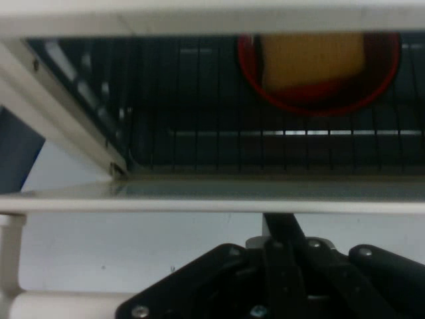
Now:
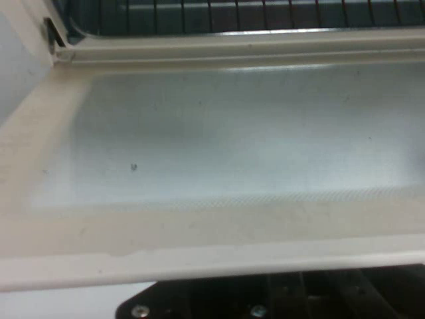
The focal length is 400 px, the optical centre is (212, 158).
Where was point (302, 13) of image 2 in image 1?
[315, 144]
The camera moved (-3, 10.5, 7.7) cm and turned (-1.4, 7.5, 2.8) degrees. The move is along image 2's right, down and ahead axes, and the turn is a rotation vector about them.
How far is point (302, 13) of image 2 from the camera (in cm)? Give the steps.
In image 1: (315, 144)
Lens distortion: small
Corrected for the turn = (315, 144) rotated by (1.4, -7.5, -2.8) degrees = (260, 131)
Parallax in y = 131 − 13 = 118 px
Pixels from centre = 131 − 158 = -27 px
Depth = (focal length × move down − pixels from centre × move ahead) / parallax = (400 × 10.5 − (-27) × 7.7) / 118 = (4200 − (-207.9)) / 118 = 4407.9 / 118 = 37.4 cm
